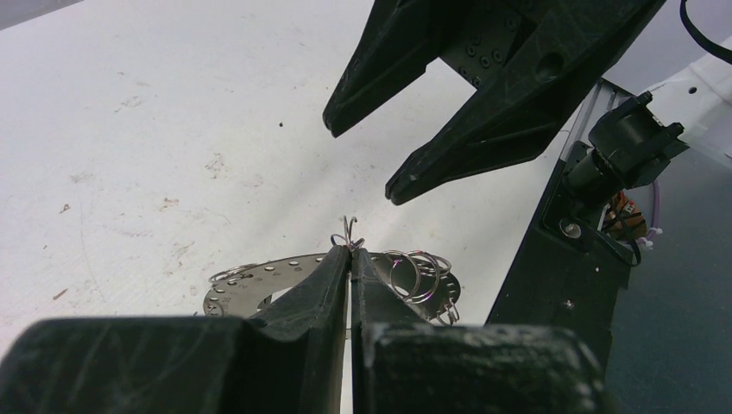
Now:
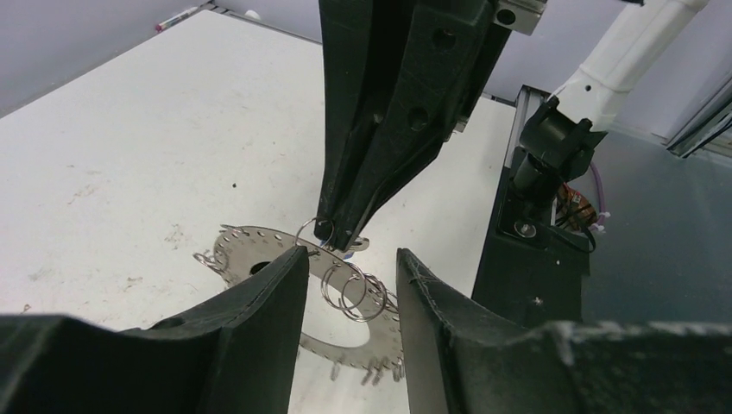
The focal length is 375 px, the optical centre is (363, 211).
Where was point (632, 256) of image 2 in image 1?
[675, 279]
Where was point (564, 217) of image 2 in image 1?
[611, 224]
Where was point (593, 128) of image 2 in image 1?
[681, 136]
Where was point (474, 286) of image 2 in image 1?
[507, 275]
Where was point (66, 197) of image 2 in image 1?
[113, 105]
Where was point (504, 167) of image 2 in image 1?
[560, 160]
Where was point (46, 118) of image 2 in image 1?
[101, 19]
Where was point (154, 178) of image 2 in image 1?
[201, 101]
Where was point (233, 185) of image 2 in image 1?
[280, 124]
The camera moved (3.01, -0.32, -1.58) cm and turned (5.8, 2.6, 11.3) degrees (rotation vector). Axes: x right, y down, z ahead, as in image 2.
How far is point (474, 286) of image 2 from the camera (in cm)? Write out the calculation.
Match in image 1: (507, 275)
Lens distortion: small
Corrected for the turn = (507, 275) rotated by (-5.8, -2.6, -11.3) degrees = (504, 285)
Parallax in x = 504 - 474 = 30 px
Pixels from centre = 504 - 363 = 141 px
Depth = (focal length * move right - pixels from centre * move ahead) / parallax = (375 * 3.01 - 141 * (-1.58)) / 30 = (1128.75 - (-222.78)) / 30 = 1351.53 / 30 = 45.1 cm
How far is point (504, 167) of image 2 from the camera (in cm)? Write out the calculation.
Match in image 1: (560, 160)
Lens distortion: small
Corrected for the turn = (560, 160) rotated by (-5.8, -2.6, -11.3) degrees = (527, 164)
Parallax in x = 527 - 504 = 23 px
Pixels from centre = 527 - 363 = 164 px
Depth = (focal length * move right - pixels from centre * move ahead) / parallax = (375 * 3.01 - 164 * (-1.58)) / 23 = (1128.75 - (-259.12)) / 23 = 1387.87 / 23 = 60.3 cm
